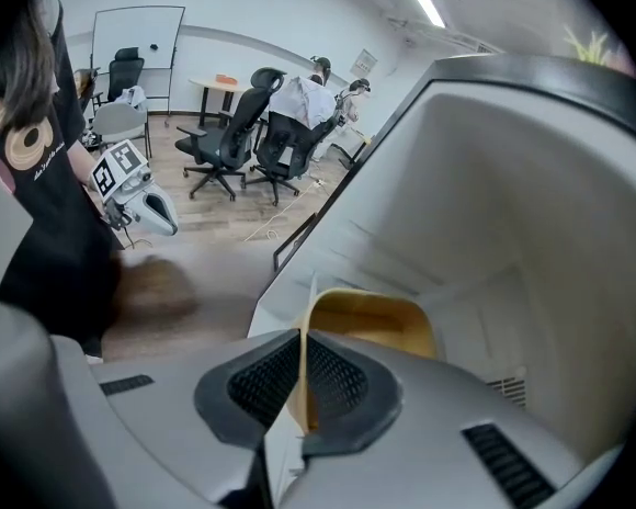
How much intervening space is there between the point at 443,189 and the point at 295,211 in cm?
180.8

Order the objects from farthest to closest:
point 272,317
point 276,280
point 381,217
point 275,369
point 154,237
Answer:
point 154,237 → point 272,317 → point 276,280 → point 381,217 → point 275,369

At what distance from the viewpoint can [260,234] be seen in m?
1.437

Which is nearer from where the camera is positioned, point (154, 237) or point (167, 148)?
point (154, 237)

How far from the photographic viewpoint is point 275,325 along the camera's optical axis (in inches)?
13.58

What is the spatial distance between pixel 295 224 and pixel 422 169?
1675mm

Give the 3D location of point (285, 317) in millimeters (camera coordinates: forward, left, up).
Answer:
(358, 72, -143)

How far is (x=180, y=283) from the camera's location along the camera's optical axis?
0.327m

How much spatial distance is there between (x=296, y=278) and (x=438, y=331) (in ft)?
0.704

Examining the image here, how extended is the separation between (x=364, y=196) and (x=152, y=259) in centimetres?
49.3

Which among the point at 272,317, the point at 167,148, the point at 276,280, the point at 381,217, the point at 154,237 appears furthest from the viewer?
the point at 167,148

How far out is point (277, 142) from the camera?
122.0 cm

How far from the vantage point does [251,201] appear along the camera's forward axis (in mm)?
1576

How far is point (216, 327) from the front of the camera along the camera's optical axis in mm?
327

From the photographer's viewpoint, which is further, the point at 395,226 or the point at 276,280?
the point at 276,280

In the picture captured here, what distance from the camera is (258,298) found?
1.257ft

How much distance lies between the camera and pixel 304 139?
1.206 metres

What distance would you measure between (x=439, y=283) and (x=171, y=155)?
2.463 meters

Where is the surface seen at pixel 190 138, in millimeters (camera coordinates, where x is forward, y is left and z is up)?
(968, 1042, 958)

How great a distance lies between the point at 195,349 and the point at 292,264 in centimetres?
30.9

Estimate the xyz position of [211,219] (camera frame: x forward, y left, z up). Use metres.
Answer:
(1.248, 0.916, 0.295)

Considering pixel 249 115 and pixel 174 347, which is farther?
pixel 249 115

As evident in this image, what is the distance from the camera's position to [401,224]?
133 millimetres
